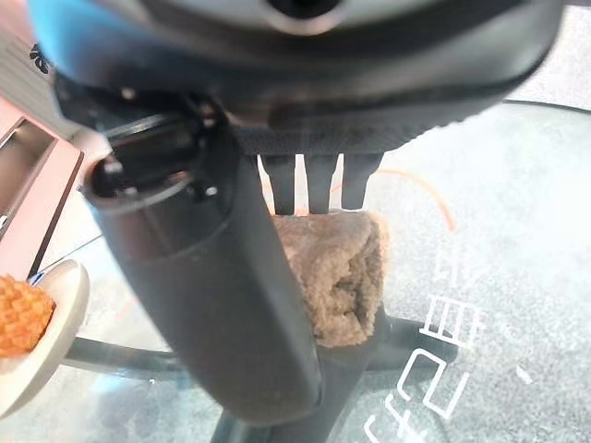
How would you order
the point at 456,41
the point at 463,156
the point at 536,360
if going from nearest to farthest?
1. the point at 456,41
2. the point at 536,360
3. the point at 463,156

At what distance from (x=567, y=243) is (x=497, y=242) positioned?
0.091 m

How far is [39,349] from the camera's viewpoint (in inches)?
11.51

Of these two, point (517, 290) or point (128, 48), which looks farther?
point (517, 290)

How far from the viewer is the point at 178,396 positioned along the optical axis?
0.615 metres

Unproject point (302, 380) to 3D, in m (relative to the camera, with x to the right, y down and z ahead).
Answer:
(0.002, 0.045, 0.085)

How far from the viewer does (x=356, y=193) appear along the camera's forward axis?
0.119m

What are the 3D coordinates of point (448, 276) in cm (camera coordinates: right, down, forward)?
(27.2, 7.8, 49.7)

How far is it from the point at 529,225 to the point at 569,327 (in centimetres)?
16.8

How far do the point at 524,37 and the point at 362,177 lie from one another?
72mm

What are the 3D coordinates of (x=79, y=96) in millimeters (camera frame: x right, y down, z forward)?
(-37, -23, 47)

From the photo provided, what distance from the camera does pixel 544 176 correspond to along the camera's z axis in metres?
0.492

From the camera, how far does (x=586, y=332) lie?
1.218ft

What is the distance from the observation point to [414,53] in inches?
1.64

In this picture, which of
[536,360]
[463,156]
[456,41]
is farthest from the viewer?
[463,156]

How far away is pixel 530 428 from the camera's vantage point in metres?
0.359

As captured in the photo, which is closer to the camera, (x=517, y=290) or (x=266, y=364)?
(x=266, y=364)

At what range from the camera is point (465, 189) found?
0.559 metres

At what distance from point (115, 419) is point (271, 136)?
2.950 feet

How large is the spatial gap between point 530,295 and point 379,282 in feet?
1.437

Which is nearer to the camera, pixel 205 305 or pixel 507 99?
pixel 205 305

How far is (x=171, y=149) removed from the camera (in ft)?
0.167
